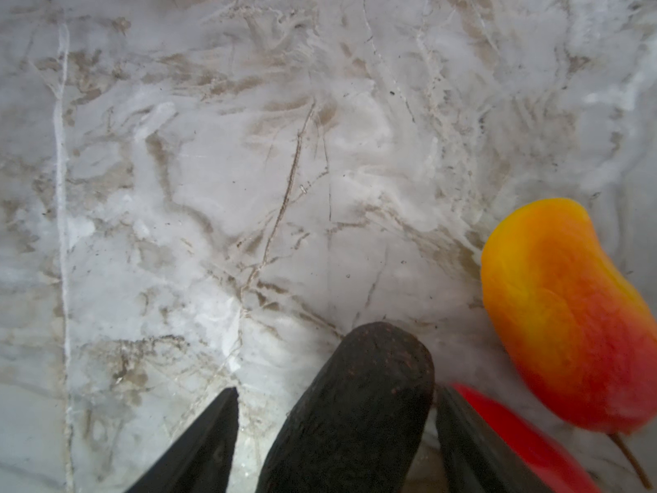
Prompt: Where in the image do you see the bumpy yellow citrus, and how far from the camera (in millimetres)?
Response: no bumpy yellow citrus visible

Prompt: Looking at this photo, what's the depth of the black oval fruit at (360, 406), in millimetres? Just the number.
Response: 94

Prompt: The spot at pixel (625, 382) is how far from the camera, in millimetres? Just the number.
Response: 85

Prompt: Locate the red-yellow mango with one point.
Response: (568, 315)

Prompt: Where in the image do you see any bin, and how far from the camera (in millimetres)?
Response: no bin in view

